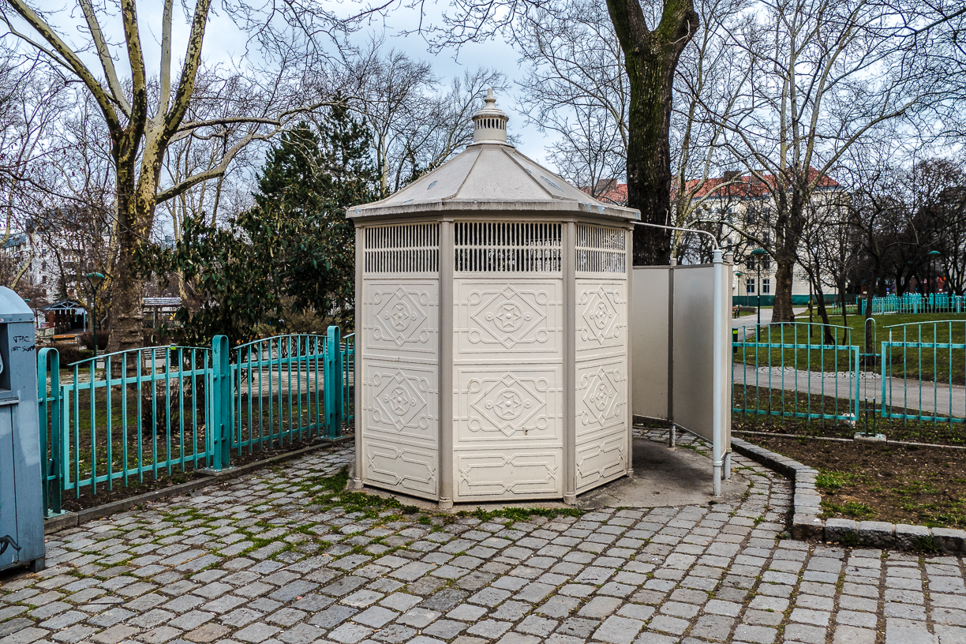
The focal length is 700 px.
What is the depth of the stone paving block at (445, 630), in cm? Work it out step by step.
Edges: (423, 632), (467, 625)
Actual size: about 24.5 cm
Apparent size = sqrt((467 - 423)^2 + (632 - 625)^2) = 45 px
Depth = focal length * actual size / apparent size = 700 * 24.5 / 45 = 381.1 cm
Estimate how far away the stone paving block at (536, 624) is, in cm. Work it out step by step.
Edges: (516, 629), (557, 622)
Actual size: about 22.9 cm
Apparent size = sqrt((557 - 516)^2 + (629 - 622)^2) = 42 px
Depth = focal length * actual size / apparent size = 700 * 22.9 / 42 = 381.7 cm
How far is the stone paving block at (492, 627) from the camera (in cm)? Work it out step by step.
Edges: (467, 630), (512, 624)
Actual size: about 24.5 cm
Apparent size = sqrt((512 - 467)^2 + (630 - 624)^2) = 45 px
Depth = focal length * actual size / apparent size = 700 * 24.5 / 45 = 381.1 cm
